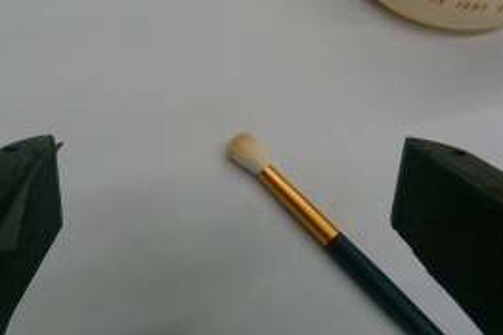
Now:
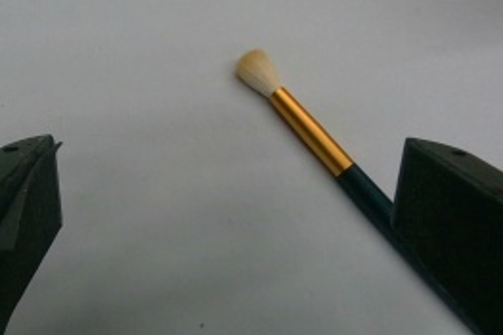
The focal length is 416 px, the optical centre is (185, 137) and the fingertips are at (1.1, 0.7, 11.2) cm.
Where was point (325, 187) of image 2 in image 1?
[316, 257]
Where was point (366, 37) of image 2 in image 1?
[344, 112]
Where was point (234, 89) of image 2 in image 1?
[225, 169]
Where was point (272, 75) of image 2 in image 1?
[260, 155]
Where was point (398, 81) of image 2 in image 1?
[378, 150]
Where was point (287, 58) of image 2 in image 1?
[274, 139]
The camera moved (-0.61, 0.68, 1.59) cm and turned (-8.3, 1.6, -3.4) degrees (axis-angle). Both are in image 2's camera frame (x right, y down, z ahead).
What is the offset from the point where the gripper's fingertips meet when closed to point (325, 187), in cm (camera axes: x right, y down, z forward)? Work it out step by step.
Same point in image 1: (316, 257)
Lens distortion: small
With the camera's turn undone = (316, 257) rotated by (8.3, -1.6, 3.4) degrees = (294, 200)
Parallax in x = 294 - 325 = -31 px
Pixels from centre = 294 - 185 = 109 px
Depth = (focal length * move right - pixels from centre * move ahead) / parallax = (416 * (-0.61) - 109 * 1.59) / (-31) = (-253.76 - 173.31) / (-31) = -427.07 / (-31) = 13.8 cm
Right of the camera = (x - centre x) * depth / focal length = (325 - 185) * 13.8 / 416 = 4.6 cm
Down from the camera = (y - centre y) * depth / focal length = (187 - 137) * 13.8 / 416 = 1.7 cm
From the fingertips = (right, down, depth) - fingertips = (4.6, 1.7, 13.8) - (1.1, 0.7, 11.2) = (3.5, 1.0, 2.6) cm
Is that point where the fingertips would close? no
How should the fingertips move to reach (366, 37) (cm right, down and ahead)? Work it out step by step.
Same point in image 1: (344, 112)
Lens distortion: small
With the camera's turn undone = (344, 112) rotated by (8.3, -1.6, 3.4) degrees = (336, 60)
Parallax in x = 336 - 366 = -30 px
Pixels from centre = 336 - 185 = 151 px
Depth = (focal length * move right - pixels from centre * move ahead) / parallax = (416 * (-0.61) - 151 * 1.59) / (-30) = (-253.76 - 240.09) / (-30) = -493.85 / (-30) = 16.5 cm
Right of the camera = (x - centre x) * depth / focal length = (366 - 185) * 16.5 / 416 = 7.2 cm
Down from the camera = (y - centre y) * depth / focal length = (37 - 137) * 16.5 / 416 = -4.0 cm
From the fingertips = (right, down, depth) - fingertips = (7.2, -4.0, 16.5) - (1.1, 0.7, 11.2) = (6.1, -4.7, 5.3) cm
Is that point where the fingertips would close? no
